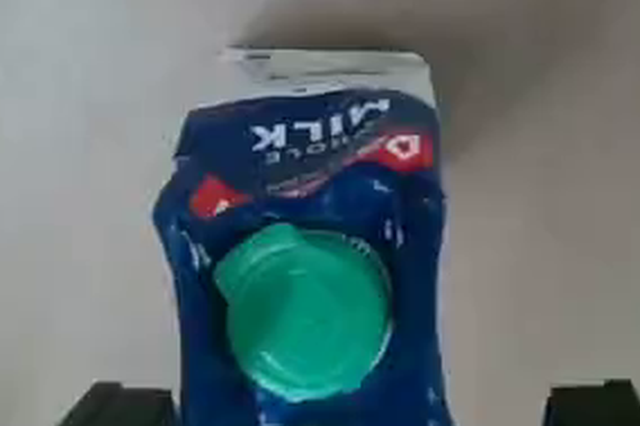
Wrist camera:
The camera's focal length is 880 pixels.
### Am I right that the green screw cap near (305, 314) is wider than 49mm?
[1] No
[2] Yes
1

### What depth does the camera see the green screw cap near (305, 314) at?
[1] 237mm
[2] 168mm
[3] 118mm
2

